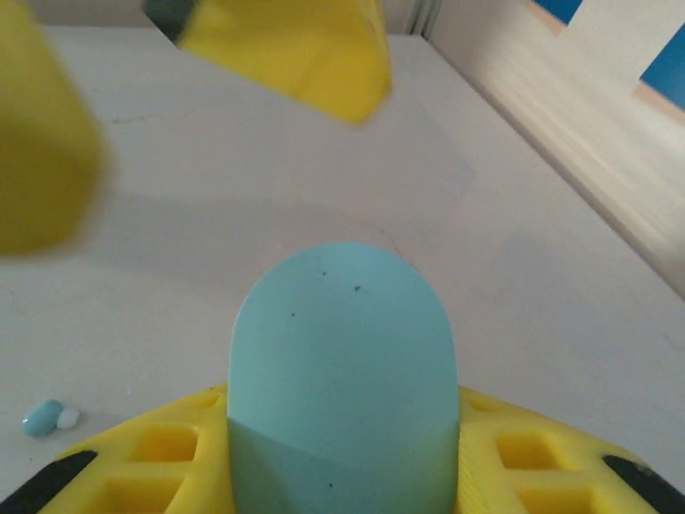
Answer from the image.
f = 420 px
estimated depth of point (505, 30) (inches) ... 24.7
more distant: the teal earbud or point (461, 399) ... teal earbud
estimated 3D distance, the teal charging case at (343, 375) to point (297, 480) (inches) ... 0.7
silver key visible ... false
point (604, 232) camera depth (inches) ... 19.6
